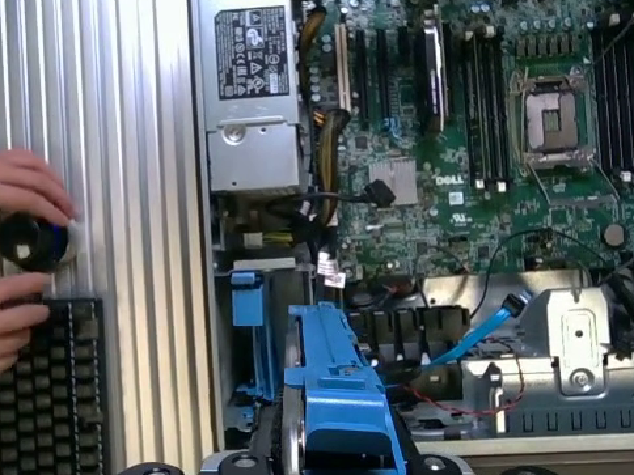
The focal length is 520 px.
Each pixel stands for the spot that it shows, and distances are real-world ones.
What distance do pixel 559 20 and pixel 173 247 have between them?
1.465 ft

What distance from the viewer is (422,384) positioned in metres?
0.430

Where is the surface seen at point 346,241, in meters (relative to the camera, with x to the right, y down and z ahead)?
(0.028, 0.004, 0.503)

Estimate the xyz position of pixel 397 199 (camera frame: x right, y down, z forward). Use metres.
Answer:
(0.077, -0.037, 0.502)

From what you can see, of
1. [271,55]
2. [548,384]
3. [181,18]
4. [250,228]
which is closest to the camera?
[271,55]

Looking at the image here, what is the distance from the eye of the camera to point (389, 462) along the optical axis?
10.3 centimetres

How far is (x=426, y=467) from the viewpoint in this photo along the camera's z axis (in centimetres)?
10.0

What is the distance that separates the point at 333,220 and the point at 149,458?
12.62 inches

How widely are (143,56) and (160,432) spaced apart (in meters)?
0.398

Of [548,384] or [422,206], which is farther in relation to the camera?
[422,206]

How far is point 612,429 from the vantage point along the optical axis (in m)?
0.431

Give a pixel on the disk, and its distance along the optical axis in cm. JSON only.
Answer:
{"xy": [339, 398], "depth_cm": 10.9}

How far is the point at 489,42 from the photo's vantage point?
1.649 ft

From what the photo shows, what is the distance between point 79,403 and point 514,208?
0.471 m

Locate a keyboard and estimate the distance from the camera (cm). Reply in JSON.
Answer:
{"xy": [49, 406], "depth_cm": 49.9}

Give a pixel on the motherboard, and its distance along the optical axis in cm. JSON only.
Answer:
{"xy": [495, 131], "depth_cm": 50.6}

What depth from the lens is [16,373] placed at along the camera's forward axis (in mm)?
500

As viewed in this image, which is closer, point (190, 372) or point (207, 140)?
point (207, 140)

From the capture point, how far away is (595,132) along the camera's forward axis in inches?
20.05

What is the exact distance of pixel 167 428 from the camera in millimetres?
533
